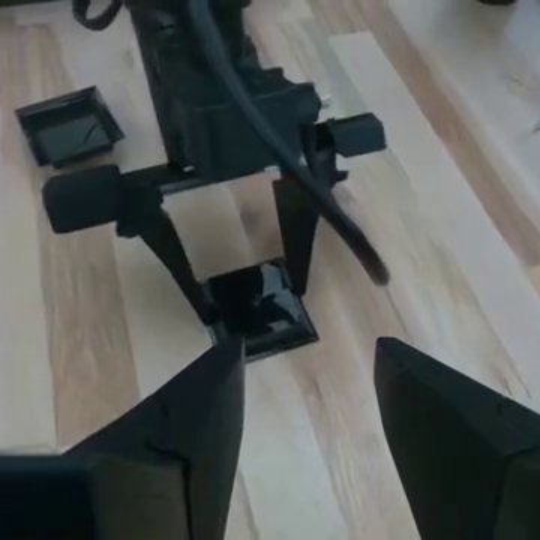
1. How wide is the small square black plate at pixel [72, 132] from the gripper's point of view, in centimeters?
6.2 centimetres
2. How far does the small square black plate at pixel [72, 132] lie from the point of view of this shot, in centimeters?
36.4 centimetres
